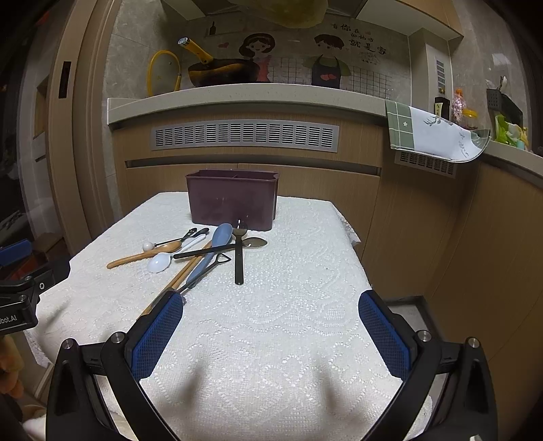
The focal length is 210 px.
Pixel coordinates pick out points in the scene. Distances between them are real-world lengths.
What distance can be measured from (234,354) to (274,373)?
0.142 ft

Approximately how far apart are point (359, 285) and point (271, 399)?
0.202 meters

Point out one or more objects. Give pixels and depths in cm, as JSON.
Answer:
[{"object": "green-and-white towel", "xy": [431, 132], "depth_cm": 43.5}]

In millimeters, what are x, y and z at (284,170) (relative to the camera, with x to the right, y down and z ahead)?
(42, -174, 592)

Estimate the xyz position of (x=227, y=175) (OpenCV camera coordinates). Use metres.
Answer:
(-0.096, -0.121, 0.451)

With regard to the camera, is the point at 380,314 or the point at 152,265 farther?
the point at 152,265

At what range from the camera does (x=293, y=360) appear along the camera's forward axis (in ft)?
0.576

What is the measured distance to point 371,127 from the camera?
50.6 centimetres

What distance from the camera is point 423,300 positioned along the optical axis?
77.9cm

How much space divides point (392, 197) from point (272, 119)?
446 millimetres

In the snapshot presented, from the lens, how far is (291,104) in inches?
19.90

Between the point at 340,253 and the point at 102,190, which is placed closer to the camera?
the point at 340,253

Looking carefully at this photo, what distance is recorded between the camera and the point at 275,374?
16.1cm

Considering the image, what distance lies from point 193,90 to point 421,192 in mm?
789

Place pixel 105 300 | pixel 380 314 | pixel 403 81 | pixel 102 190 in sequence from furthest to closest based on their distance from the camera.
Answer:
pixel 403 81 > pixel 102 190 > pixel 105 300 > pixel 380 314

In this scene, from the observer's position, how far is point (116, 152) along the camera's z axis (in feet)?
1.936

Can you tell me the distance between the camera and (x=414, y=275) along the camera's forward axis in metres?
0.720

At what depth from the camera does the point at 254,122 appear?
53.6 centimetres
